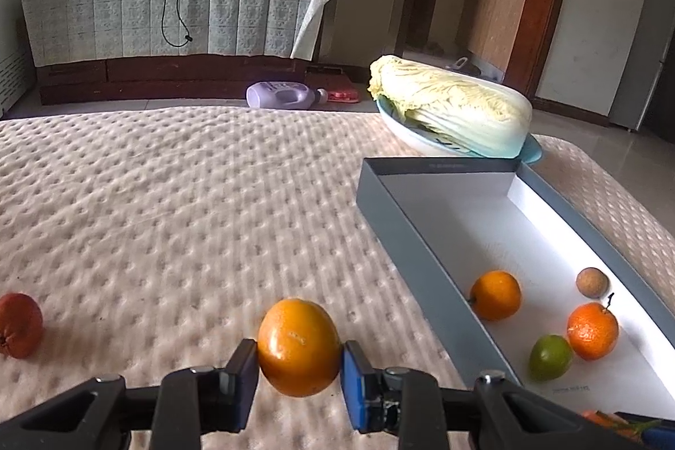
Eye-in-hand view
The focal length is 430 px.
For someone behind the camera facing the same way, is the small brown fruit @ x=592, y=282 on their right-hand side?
yes

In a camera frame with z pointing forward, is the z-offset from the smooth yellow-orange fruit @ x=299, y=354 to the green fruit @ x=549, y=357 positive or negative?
positive

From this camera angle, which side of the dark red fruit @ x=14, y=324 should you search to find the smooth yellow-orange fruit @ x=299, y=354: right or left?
right

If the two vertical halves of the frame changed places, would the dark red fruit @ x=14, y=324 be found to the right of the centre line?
yes

